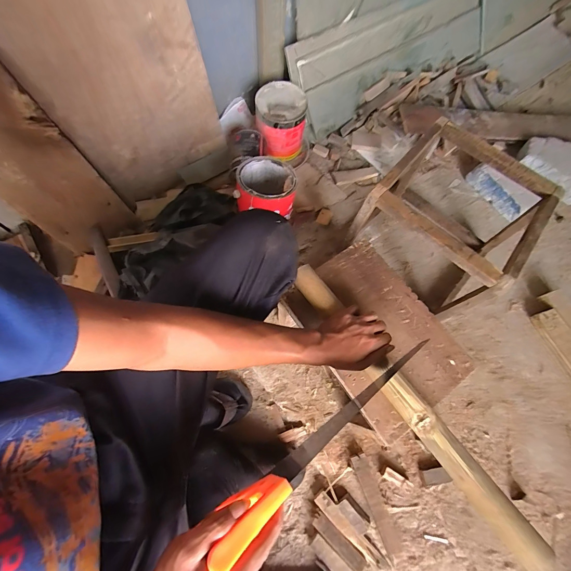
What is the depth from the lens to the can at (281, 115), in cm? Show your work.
Edge pixels: (281, 80), (281, 160)
Real size across the view ≈ 25.0 cm
Size in the image = 160 - 80 = 80 px
Focal length ≈ 290 px
Distance = focal length × real size / size in the image = 290 × 25.0 / 80 = 90.6 cm
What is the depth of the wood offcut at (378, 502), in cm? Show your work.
Edge pixels: (356, 455), (398, 557)
Real size across the view ≈ 23.4 cm
Size in the image = √((398 - 356)² + (557 - 455)²) = 110 px
Distance = focal length × real size / size in the image = 290 × 23.4 / 110 = 61.7 cm
